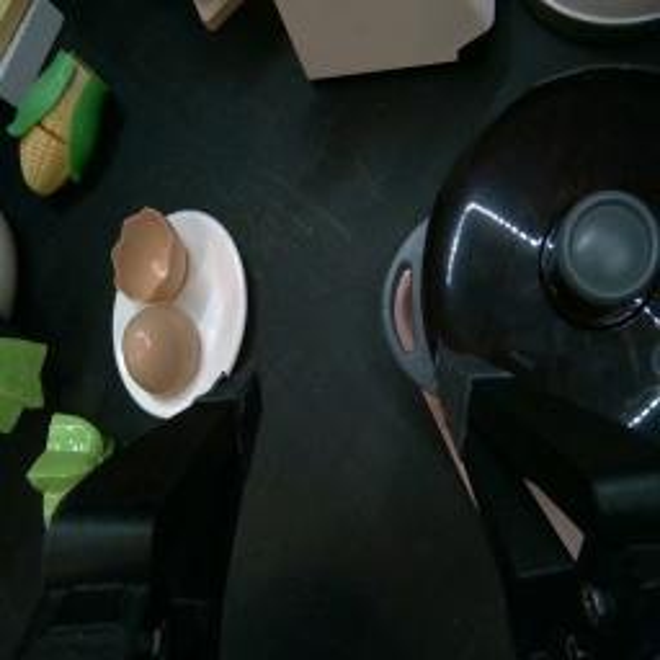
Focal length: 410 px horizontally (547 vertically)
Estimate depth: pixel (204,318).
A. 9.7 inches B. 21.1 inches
A
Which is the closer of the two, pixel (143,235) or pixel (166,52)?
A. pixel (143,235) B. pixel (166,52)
A
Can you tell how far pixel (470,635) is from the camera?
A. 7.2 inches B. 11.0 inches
A
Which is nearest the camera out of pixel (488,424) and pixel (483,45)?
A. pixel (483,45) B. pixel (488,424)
B
